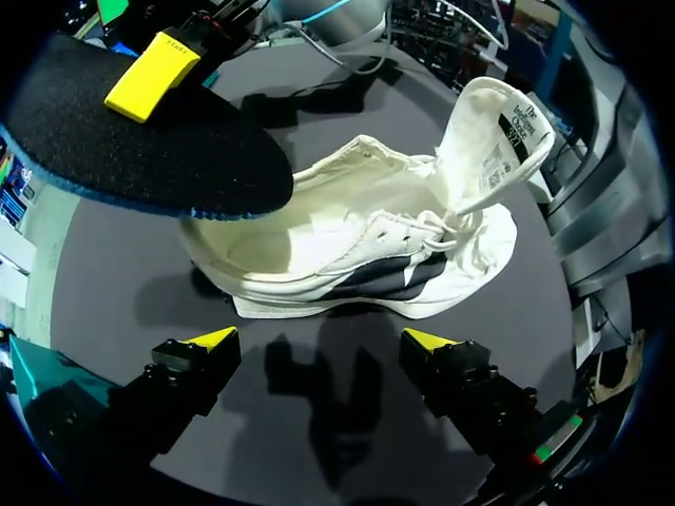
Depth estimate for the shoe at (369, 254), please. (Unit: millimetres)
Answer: 108 mm
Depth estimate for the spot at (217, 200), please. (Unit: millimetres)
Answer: 69 mm
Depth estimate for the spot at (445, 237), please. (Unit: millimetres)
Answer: 119 mm
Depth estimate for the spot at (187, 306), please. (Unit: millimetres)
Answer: 191 mm
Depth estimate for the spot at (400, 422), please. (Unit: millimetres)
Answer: 148 mm
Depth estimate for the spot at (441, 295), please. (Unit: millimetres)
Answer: 156 mm
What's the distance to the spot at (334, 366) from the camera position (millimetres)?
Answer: 172 mm
